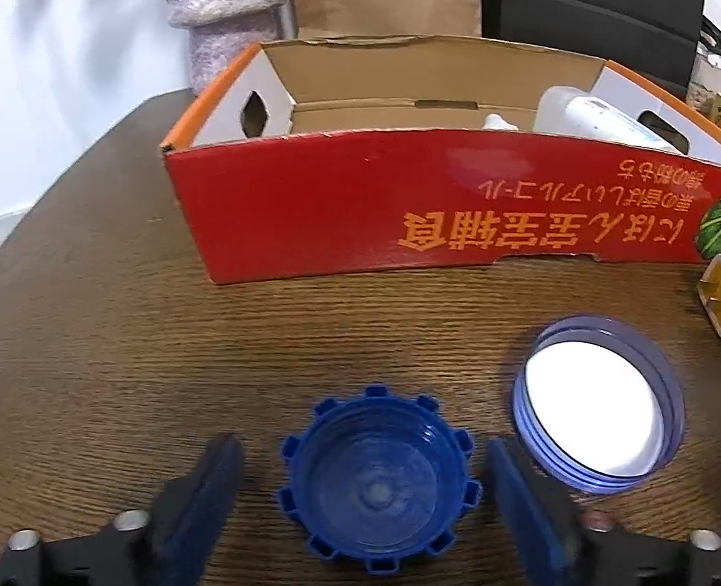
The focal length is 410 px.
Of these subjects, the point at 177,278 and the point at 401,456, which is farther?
the point at 177,278

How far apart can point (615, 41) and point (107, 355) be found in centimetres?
51.3

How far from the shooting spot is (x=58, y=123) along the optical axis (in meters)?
0.495

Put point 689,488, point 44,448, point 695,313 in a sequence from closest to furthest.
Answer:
point 689,488 → point 44,448 → point 695,313

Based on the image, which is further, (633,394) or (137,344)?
(137,344)

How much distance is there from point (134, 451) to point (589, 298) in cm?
20.2

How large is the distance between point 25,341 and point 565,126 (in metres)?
0.312

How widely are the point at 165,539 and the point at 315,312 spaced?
0.115 metres

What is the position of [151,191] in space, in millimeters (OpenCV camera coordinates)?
(-147, -75, 257)

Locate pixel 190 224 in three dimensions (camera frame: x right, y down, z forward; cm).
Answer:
(-6.9, -2.9, 15.5)

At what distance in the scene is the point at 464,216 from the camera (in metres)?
0.161

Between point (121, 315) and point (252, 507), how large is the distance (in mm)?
116

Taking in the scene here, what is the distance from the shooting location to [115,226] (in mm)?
229

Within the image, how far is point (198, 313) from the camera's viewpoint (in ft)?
0.561

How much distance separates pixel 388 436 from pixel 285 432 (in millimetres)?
36

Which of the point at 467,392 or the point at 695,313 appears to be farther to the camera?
the point at 695,313

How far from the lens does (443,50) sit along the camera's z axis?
30.3cm

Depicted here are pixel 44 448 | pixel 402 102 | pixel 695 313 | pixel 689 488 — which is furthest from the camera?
pixel 402 102

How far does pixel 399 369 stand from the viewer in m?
0.147

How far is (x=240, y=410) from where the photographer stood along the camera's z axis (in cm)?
13.7

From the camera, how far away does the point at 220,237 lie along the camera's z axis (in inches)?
6.31

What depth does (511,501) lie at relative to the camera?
0.286ft

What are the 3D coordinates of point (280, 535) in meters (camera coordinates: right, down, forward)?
(-0.024, 0.072, 0.105)
